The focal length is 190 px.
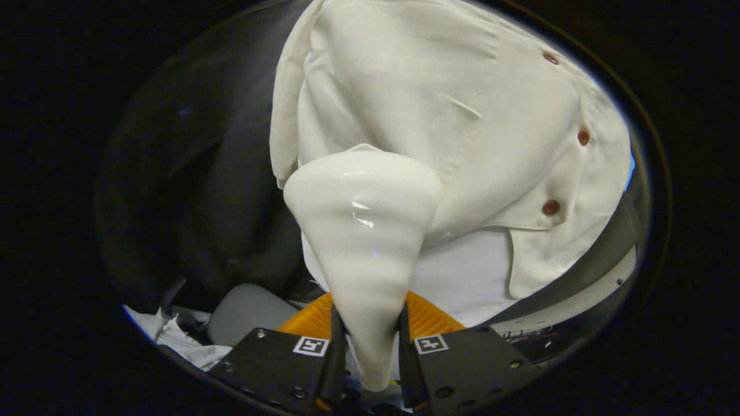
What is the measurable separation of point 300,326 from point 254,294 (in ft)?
2.047

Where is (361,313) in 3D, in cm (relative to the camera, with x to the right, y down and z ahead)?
(-0.8, 6.5, 9.1)

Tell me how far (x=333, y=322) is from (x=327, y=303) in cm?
2.5

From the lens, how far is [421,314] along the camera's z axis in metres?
0.093

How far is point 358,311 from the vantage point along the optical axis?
9.1 cm

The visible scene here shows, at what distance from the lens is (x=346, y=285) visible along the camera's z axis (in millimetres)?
96

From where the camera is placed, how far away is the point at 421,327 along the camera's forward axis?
0.079 meters

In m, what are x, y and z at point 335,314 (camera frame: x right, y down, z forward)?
(-0.024, 0.070, 0.095)

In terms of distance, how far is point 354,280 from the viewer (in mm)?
96

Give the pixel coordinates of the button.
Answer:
(551, 207)

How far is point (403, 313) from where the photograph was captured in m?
0.096

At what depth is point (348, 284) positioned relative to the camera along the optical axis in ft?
0.314

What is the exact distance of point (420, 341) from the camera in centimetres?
6.1

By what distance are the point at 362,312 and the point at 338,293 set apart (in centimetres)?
1.9
